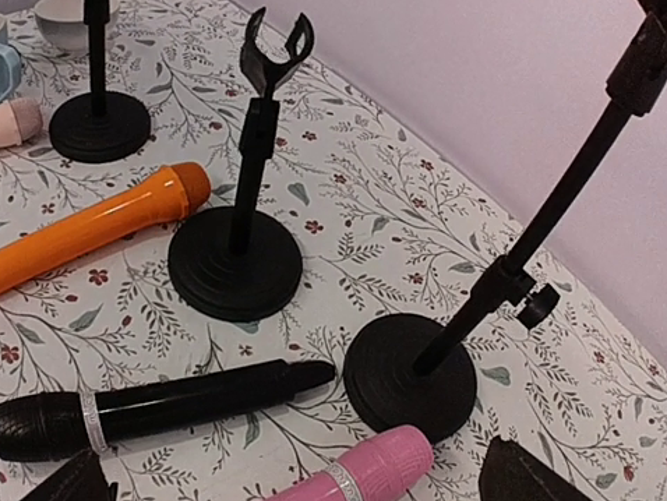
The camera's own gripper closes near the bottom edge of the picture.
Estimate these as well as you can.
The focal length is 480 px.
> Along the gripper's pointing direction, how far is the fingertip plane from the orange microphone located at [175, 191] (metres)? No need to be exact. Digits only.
0.30
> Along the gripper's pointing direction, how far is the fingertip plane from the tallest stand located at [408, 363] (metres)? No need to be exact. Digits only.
0.21
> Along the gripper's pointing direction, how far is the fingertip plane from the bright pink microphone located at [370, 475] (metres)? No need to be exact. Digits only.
0.11
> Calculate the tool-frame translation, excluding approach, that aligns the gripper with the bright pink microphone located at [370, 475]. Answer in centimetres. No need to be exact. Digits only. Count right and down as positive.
+5, +16
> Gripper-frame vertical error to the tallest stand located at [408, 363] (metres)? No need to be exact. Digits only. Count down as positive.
+0.15
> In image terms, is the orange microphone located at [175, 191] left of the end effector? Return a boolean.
true
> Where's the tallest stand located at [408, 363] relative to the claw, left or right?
right
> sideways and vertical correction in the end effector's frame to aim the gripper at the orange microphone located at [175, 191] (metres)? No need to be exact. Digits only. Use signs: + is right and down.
-0.09, +0.04
